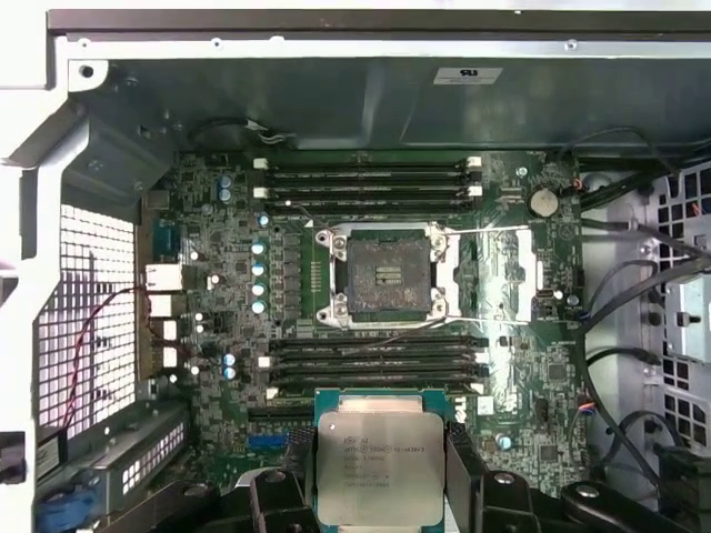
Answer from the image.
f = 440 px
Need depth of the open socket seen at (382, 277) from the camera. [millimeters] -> The open socket seen at (382, 277) sits about 314mm away.
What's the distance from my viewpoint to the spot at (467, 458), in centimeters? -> 12.9cm, roughly.
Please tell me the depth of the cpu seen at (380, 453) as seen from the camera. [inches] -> Somewhere near 5.8in.
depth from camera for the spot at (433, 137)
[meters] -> 0.299m from the camera.
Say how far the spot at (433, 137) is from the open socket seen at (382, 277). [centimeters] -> Close to 10.2cm.
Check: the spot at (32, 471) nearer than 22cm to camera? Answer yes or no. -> yes
